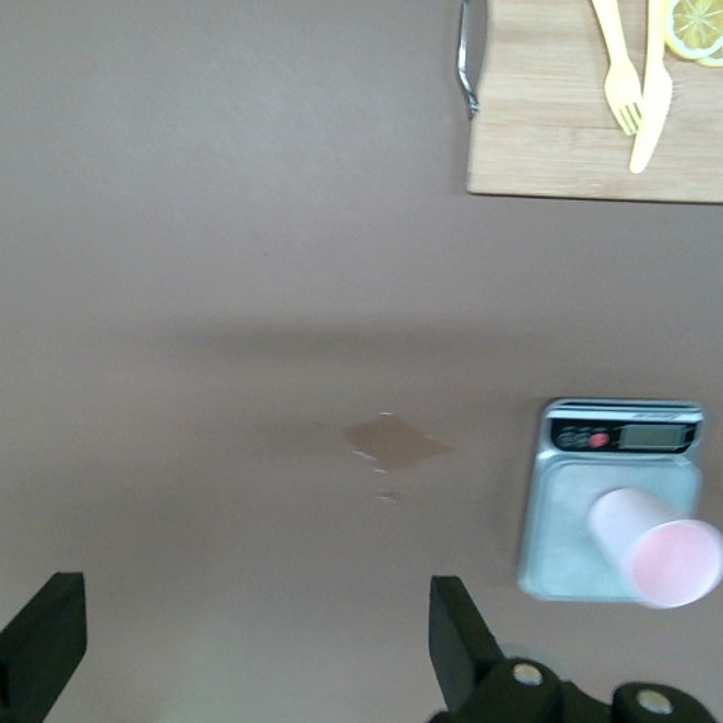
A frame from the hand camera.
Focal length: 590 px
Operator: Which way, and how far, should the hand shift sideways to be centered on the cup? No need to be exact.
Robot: Right 0.30 meters.
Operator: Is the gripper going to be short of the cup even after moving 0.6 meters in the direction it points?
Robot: No.
